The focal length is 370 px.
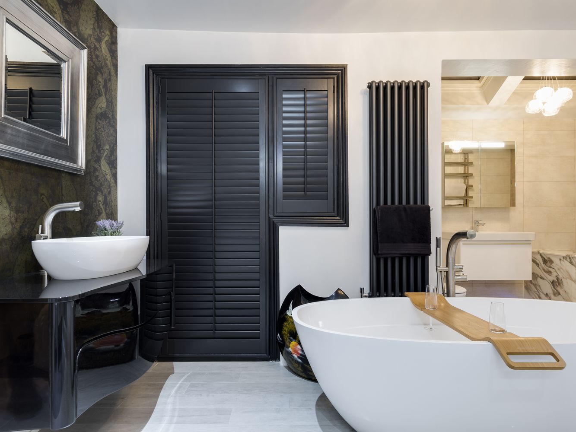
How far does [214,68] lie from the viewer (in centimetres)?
266

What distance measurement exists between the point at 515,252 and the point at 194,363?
3.37 m

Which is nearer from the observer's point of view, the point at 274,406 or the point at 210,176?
the point at 274,406

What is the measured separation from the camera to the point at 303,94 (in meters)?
2.69

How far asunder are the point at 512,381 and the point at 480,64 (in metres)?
2.32

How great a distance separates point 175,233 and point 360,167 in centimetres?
143

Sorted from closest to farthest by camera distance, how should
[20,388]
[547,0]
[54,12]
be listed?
[20,388]
[54,12]
[547,0]

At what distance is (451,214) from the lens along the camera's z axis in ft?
14.0

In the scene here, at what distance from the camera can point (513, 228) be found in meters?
4.25

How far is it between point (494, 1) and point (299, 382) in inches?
106

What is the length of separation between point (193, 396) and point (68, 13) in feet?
7.54

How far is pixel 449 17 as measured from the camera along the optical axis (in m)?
2.51

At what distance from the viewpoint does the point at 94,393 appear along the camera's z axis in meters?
1.43

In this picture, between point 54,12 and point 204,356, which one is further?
point 204,356

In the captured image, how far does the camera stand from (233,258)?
105 inches

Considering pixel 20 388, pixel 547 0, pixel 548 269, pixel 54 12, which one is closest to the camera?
pixel 20 388

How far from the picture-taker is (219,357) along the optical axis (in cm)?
265

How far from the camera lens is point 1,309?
128 centimetres

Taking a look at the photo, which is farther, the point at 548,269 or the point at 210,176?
the point at 548,269

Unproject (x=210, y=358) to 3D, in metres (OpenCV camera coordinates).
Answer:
(-0.56, 1.02, 2.65)

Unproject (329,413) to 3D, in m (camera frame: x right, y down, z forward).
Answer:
(0.22, 1.03, 1.93)

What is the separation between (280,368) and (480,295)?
2792 mm

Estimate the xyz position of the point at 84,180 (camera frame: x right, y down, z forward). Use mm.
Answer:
(-1259, -220, 2265)
